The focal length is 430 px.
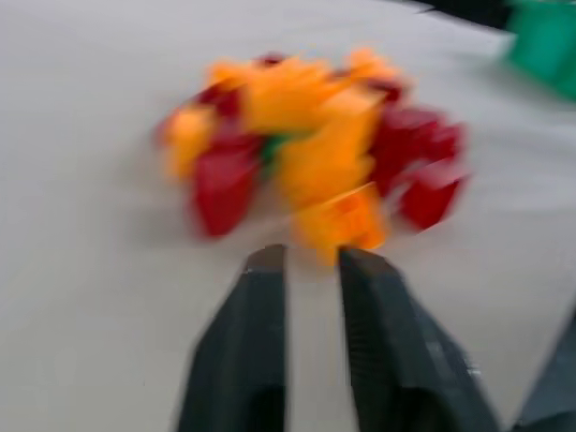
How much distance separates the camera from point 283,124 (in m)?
0.220

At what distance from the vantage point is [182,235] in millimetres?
192

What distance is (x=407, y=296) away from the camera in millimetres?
72

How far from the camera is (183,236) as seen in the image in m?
0.192

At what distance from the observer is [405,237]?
21.8cm

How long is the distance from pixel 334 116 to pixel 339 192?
0.037 m

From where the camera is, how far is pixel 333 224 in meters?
0.189

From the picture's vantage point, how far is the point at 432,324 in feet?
0.222

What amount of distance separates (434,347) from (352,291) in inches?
0.82

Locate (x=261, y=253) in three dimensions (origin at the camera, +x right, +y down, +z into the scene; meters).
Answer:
(-0.005, 0.008, 0.084)

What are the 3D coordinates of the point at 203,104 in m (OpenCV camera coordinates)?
(-0.053, -0.069, 0.264)

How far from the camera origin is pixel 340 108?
20.5 cm

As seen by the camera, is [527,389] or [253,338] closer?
[253,338]

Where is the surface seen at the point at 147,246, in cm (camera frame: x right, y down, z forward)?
(-6.1, 1.3, 18.3)

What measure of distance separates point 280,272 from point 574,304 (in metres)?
0.197

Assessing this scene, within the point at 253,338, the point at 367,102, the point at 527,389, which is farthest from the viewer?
the point at 367,102

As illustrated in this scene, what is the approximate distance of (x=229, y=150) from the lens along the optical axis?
214 millimetres

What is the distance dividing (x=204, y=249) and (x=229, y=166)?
41 mm

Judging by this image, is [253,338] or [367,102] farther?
[367,102]

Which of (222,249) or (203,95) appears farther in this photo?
(203,95)

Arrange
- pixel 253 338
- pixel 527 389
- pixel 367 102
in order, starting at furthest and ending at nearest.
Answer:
1. pixel 367 102
2. pixel 527 389
3. pixel 253 338

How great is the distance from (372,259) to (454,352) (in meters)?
0.024
